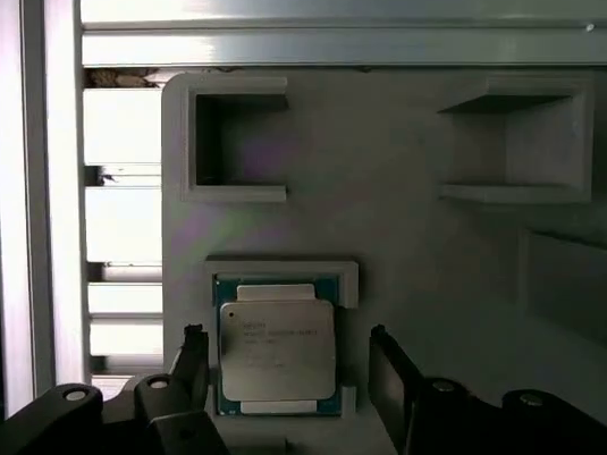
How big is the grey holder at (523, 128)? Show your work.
Real span ≈ 4.6 cm
Edges: (455, 138), (591, 138)
Apparent span = 591 - 455 = 136 px
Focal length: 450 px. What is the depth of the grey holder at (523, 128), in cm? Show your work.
Distance from the camera = focal length × real span / apparent span = 450 × 4.6 / 136 = 15.2 cm
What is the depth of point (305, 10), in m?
0.18
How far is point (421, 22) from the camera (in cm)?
17.8
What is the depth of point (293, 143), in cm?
17.6
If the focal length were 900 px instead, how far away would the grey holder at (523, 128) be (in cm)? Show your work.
Distance from the camera = focal length × real span / apparent span = 900 × 4.6 / 136 = 30.4 cm
